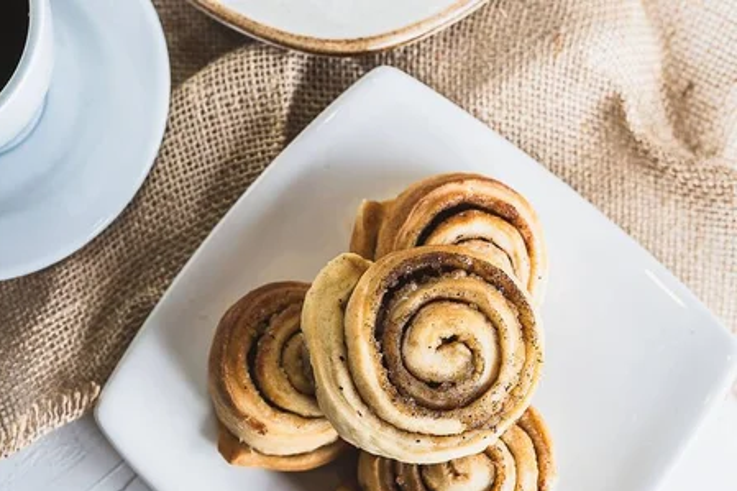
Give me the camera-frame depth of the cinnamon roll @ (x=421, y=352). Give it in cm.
51.0cm
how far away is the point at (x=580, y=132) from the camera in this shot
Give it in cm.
63.6cm
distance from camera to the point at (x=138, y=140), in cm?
58.3cm
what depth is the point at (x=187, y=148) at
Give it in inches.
24.3in
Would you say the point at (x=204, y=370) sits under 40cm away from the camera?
No
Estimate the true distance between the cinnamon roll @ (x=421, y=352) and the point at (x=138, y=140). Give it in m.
0.147m
